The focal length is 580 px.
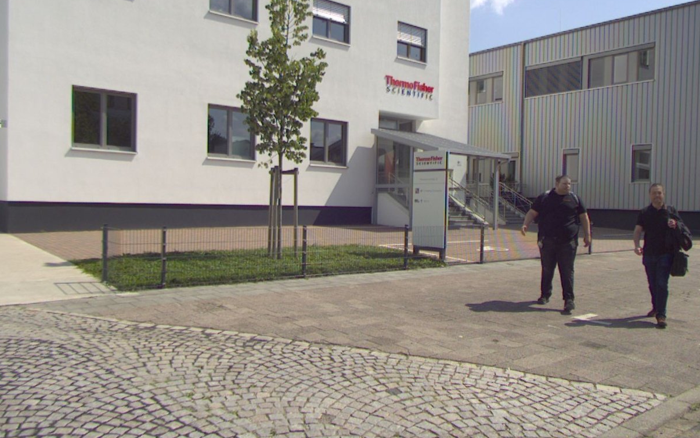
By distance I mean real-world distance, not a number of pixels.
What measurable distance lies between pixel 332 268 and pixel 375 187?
1346 cm

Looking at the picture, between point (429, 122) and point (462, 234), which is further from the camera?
point (429, 122)

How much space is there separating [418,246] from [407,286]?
13.1ft

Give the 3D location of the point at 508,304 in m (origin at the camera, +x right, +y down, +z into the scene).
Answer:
(2.24, 1.17, 8.24)

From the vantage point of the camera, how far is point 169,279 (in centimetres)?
864

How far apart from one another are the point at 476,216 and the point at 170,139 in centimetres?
1285

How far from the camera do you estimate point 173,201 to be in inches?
729

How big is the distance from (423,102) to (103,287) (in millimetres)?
19669

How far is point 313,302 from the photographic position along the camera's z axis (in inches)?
305

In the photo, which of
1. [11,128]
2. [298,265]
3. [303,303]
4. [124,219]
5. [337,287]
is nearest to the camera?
[303,303]

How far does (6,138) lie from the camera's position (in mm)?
15487

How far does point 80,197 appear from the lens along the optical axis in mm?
16735

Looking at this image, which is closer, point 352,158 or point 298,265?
point 298,265

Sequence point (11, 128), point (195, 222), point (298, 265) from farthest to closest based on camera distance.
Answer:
point (195, 222) → point (11, 128) → point (298, 265)

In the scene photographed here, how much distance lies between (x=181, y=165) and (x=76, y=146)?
3184mm

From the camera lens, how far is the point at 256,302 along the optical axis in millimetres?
7589

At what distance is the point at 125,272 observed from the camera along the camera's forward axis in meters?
9.08

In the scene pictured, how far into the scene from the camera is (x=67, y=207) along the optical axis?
1651cm

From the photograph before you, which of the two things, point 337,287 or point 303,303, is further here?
point 337,287

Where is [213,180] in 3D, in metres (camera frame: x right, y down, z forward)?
(-4.61, -1.26, 19.39)

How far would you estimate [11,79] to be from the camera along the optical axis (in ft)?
50.9

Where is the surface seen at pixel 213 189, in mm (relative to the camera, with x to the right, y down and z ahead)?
(-4616, -968, 19410)

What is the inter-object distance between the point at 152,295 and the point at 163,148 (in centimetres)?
1125
